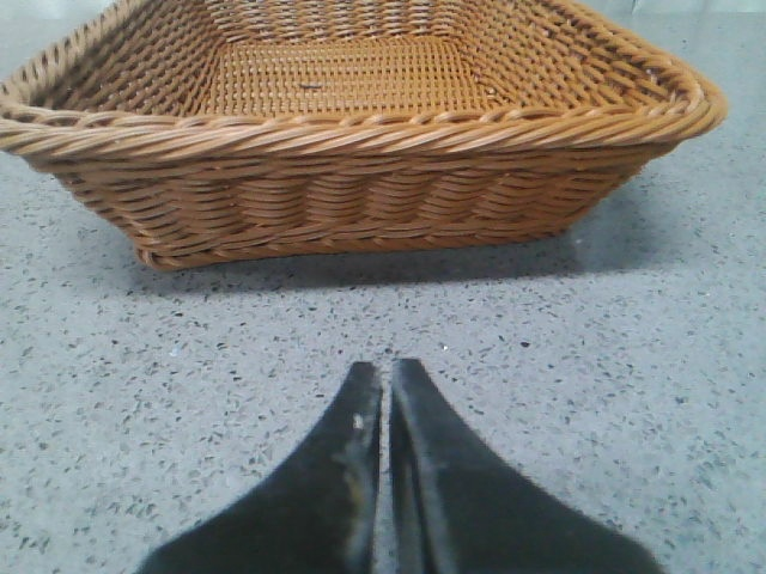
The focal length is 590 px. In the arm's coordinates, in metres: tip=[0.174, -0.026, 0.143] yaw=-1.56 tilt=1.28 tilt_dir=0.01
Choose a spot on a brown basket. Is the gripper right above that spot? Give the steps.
Brown basket: pixel (359, 132)
Going straight down, the gripper lands at: (374, 532)
Error right in the picture ~ -0.008 m
Error up in the picture ~ 0.086 m
Picture right, in the arm's axes = (cos(yaw), sin(yaw)) = (cos(-1.56), sin(-1.56)) = (0.011, -1.000)
Picture up, in the arm's axes = (-sin(yaw), cos(yaw)) = (1.000, 0.011)
Move = error right * picture right + error up * picture up = -0.008 * (0.011, -1.000) + 0.086 * (1.000, 0.011) = (0.086, 0.009) m
Goal = tip + move = (0.174, -0.026) + (0.086, 0.009) = (0.260, -0.017) m
Length of the move = sqrt(0.086**2 + 0.009**2) = 0.086 m
Lined up (within 0.02 m)? 0.086 >= 0.02, so no
